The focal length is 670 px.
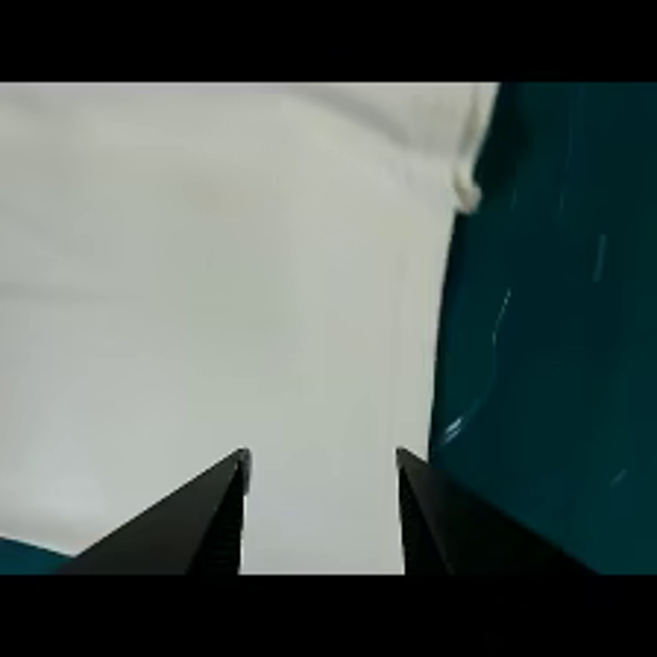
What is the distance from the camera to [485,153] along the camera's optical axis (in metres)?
0.29

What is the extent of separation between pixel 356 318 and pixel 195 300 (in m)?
0.09

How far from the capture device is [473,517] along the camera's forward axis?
0.12 m

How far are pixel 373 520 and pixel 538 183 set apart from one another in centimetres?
18.8

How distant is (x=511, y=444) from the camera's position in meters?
0.33

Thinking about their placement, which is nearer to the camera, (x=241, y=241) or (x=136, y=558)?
(x=136, y=558)

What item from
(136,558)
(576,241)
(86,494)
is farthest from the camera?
(86,494)

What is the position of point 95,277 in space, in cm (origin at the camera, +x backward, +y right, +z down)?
(-36.2, -10.2, -4.8)

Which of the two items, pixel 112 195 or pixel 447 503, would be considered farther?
pixel 112 195

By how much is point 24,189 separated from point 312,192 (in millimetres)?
157

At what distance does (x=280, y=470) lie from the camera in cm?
36.9

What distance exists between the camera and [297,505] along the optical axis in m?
0.37

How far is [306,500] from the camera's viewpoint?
37.1cm

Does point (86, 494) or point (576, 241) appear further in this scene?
point (86, 494)

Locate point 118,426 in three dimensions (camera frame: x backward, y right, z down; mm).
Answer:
(-389, -96, 36)

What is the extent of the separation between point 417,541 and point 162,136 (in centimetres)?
25.4

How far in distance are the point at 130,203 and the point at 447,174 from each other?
15.7cm

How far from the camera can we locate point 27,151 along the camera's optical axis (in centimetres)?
35.0

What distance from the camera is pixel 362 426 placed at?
1.139 feet

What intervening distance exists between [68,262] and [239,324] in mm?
100

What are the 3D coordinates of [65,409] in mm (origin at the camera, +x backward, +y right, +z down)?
(-395, -128, 26)

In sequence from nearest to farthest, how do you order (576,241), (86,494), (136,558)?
(136,558), (576,241), (86,494)

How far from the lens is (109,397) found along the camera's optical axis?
1.261 ft
